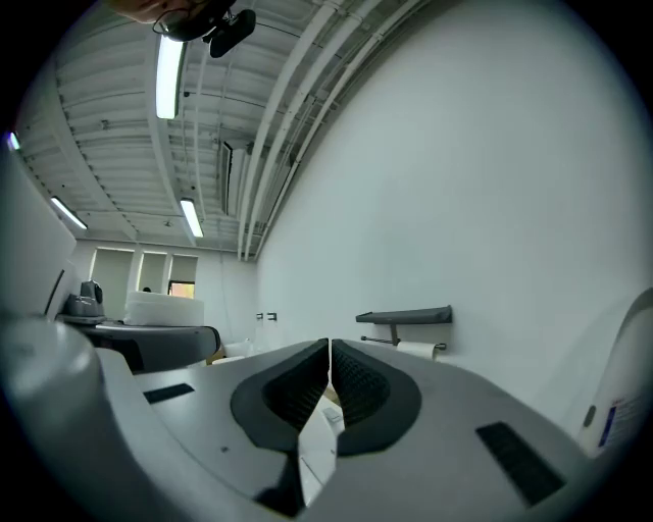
How far into the scene is the holder at (x=405, y=317), counting from the camera? A rough figure will do. Answer: 394 mm
How far does the camera sit from the surface at (x=310, y=200)? A rough figure will do. Answer: 1339 mm
which is nearer, the surface at (x=336, y=175) or the surface at (x=218, y=321) Answer: the surface at (x=336, y=175)
What's the depth to the surface at (x=395, y=131)? A rough figure will do. Answer: 581 mm
What's the camera's distance to the surface at (x=341, y=272)? A rough figure will do. Answer: 844 mm
Quick check: how far is the surface at (x=267, y=285) from the holder at (x=405, y=317)? A rough figure will do. Answer: 2624 mm
